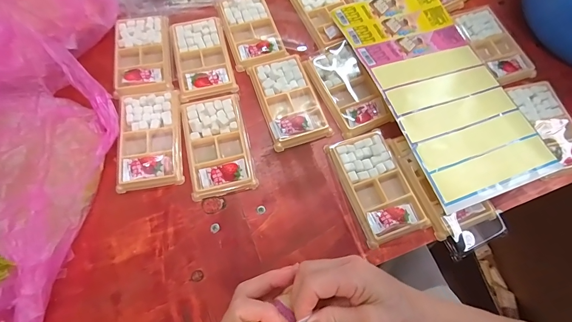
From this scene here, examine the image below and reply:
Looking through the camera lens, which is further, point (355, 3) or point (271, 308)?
point (355, 3)

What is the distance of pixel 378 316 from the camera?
0.807ft

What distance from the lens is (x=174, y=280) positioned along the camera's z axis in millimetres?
359

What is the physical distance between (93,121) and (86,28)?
0.157 m

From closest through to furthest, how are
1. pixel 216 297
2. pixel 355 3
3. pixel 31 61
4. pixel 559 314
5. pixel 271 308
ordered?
pixel 271 308, pixel 216 297, pixel 31 61, pixel 355 3, pixel 559 314

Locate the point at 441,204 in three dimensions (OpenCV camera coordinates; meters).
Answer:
(0.180, 0.051, 0.374)

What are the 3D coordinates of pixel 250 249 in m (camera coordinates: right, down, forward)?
(-0.042, 0.103, 0.374)

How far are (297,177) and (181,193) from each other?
0.477 ft

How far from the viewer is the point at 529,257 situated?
32.74 inches

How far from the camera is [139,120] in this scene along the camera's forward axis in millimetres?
425

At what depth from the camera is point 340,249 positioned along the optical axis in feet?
1.232

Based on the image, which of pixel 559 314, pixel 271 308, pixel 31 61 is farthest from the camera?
pixel 559 314

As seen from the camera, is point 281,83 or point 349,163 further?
point 281,83

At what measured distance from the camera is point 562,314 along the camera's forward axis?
2.594 feet

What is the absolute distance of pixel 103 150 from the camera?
392mm

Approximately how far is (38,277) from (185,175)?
6.91 inches

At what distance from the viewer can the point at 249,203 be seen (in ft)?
1.293

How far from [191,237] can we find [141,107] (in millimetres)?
189

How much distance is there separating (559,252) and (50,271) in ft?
3.160

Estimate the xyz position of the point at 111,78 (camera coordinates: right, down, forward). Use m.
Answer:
(-0.245, -0.115, 0.451)

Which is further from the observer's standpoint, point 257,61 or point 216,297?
point 257,61

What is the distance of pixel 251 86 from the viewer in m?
0.460

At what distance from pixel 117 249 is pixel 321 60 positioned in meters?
0.360
